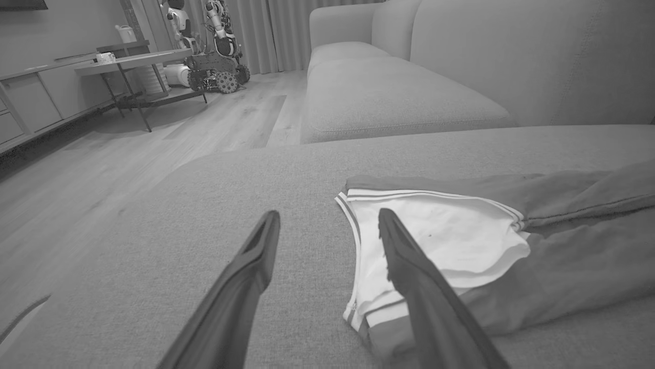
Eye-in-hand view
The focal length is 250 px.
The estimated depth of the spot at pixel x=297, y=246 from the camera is 10 inches.
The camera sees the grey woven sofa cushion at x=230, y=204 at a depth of 13 inches.
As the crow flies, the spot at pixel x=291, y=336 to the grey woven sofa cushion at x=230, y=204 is 7 inches.
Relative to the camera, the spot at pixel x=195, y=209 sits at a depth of 13 inches.
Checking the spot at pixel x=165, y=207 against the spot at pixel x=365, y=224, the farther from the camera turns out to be the spot at pixel x=165, y=207.
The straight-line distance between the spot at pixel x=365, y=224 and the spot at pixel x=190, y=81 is 121 inches.
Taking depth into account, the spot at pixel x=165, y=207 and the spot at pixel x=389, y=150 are 13 inches apart.
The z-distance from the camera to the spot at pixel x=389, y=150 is 16 inches.
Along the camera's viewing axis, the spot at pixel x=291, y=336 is 7 inches out.
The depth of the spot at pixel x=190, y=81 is 103 inches.
